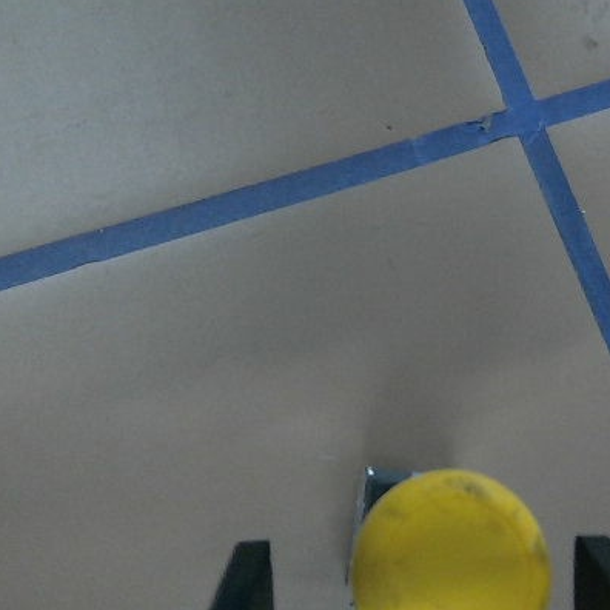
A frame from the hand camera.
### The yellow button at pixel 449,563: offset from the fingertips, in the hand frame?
0.003 m right, then 0.016 m up, then 0.027 m back.

